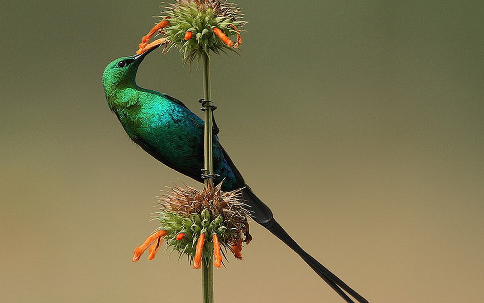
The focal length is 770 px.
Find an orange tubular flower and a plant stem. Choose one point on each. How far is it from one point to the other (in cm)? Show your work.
Orange tubular flower: at (147, 244), depth ~ 47.3 cm
Plant stem: at (208, 120), depth ~ 47.7 cm
Gap across the image ~ 8.5 cm
Depth gap = 47.7 - 47.3 = 0.4 cm
Distance = sqrt(gap across the image**2 + depth gap**2) = sqrt(8.5**2 + 0.4**2) = 8.5 cm
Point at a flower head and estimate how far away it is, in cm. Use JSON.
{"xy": [200, 224], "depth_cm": 47.5}
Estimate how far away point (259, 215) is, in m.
0.555
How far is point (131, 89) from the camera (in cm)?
55.1
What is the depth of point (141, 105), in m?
0.548
